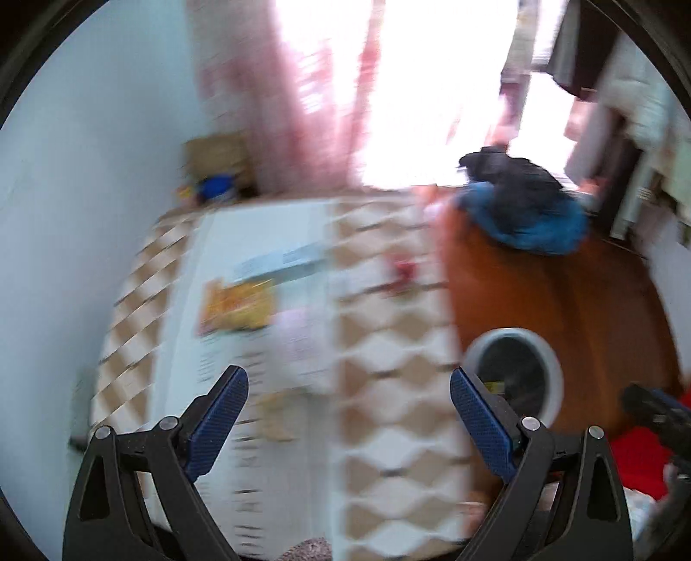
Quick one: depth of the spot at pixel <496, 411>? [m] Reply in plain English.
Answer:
Estimated at 0.072 m.
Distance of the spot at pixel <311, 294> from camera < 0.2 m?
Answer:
Nope
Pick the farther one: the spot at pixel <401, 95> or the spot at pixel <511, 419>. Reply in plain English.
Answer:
The spot at pixel <401, 95> is the more distant one.
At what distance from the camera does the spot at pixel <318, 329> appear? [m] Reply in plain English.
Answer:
Somewhere near 0.340 m.
